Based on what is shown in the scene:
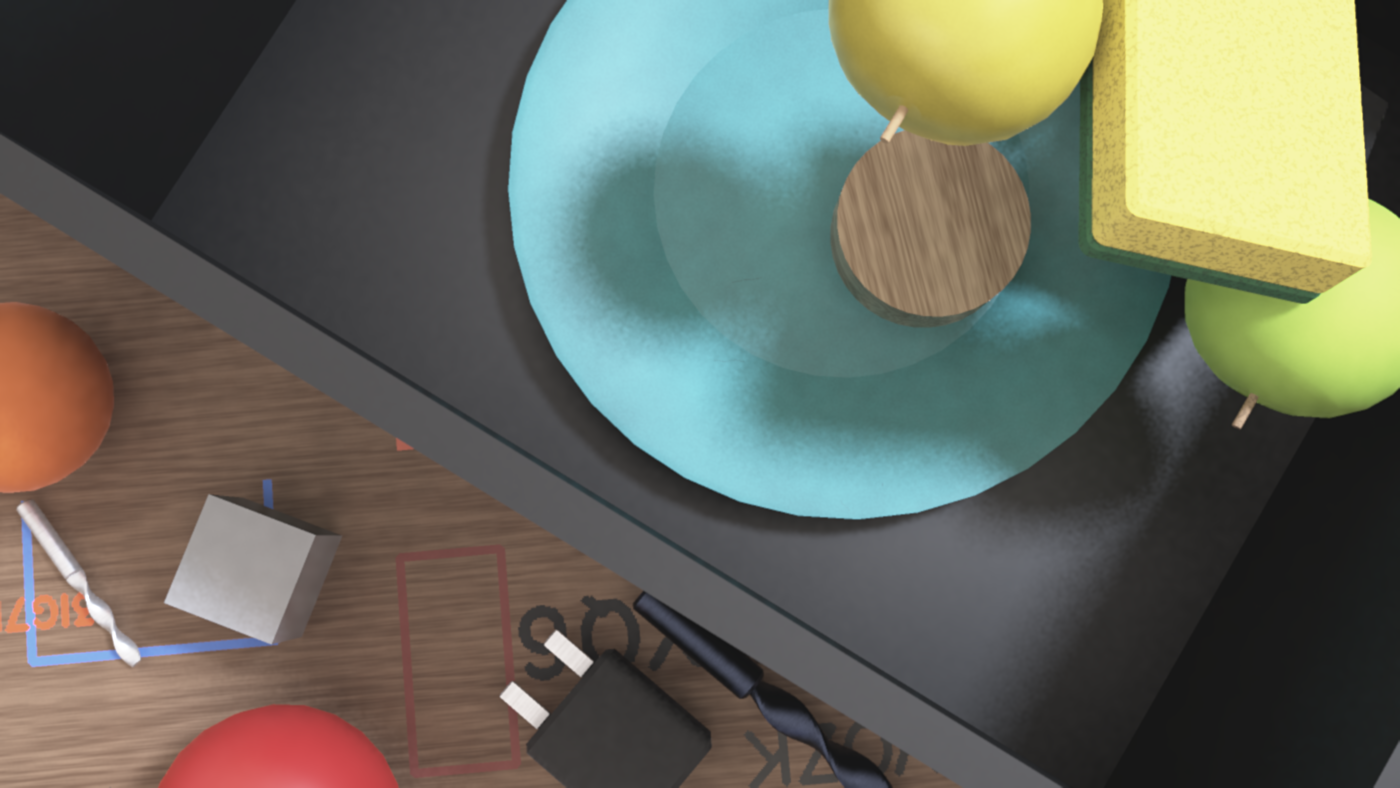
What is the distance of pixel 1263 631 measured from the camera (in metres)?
0.449

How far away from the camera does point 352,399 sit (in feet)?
1.134

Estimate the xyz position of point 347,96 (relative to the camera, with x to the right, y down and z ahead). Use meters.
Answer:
(-0.123, -0.104, 0.524)

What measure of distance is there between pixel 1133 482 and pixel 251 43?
13.23 inches

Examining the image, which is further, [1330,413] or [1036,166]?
[1036,166]

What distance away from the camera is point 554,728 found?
48.2cm

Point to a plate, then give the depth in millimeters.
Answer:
(744, 291), 513 millimeters

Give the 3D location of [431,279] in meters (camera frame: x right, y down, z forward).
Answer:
(-0.092, -0.039, 0.517)

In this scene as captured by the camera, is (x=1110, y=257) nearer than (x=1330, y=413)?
Yes

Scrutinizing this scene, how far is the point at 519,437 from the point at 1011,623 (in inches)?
7.00

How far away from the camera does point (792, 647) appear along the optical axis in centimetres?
34.0

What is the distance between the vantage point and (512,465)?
0.344m

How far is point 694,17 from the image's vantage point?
0.518 m

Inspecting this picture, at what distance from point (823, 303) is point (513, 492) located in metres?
0.197

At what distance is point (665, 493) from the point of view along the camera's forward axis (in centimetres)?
51.1

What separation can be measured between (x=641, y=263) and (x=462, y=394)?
7.6 cm

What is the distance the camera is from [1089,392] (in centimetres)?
49.7
